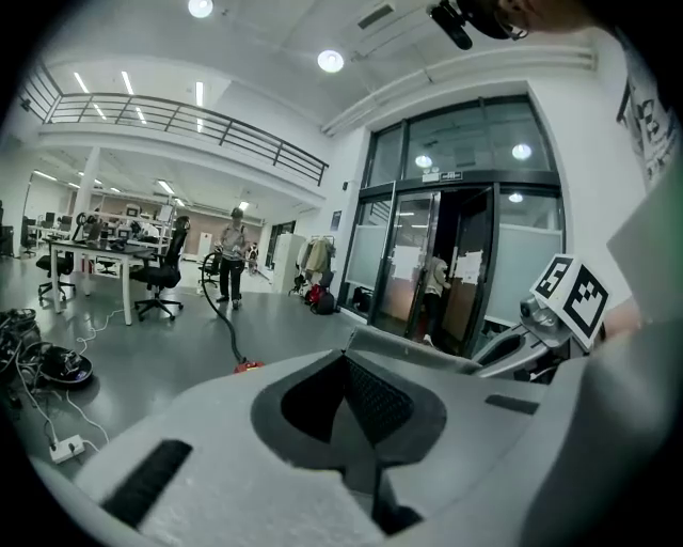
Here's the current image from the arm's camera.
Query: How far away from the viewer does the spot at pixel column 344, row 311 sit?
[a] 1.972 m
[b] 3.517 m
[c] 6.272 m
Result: b
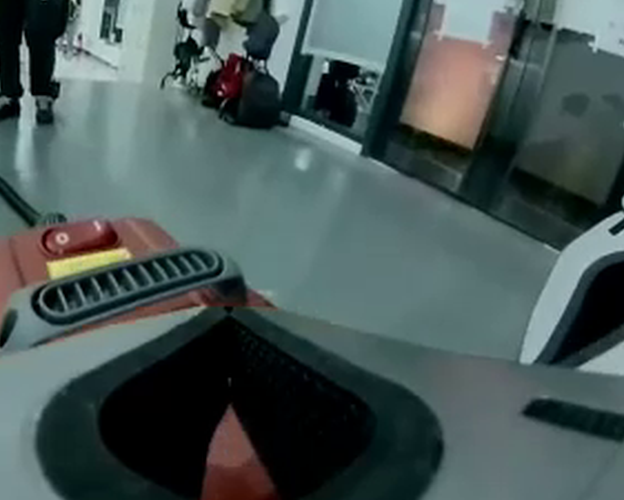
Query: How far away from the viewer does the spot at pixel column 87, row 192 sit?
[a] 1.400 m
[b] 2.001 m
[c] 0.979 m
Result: c
